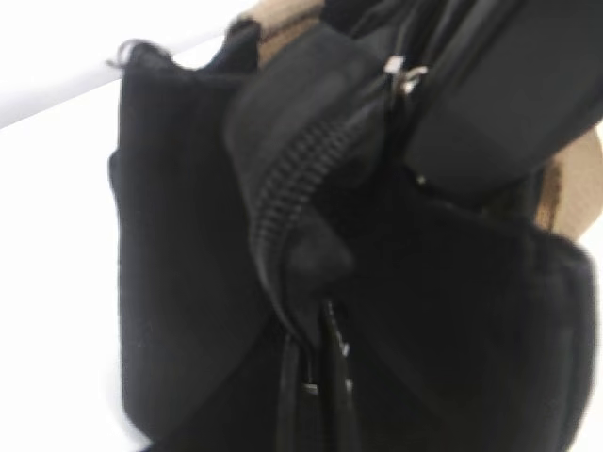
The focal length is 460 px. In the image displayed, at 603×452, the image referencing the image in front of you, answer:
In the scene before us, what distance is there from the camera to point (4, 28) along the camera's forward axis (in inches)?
13.00
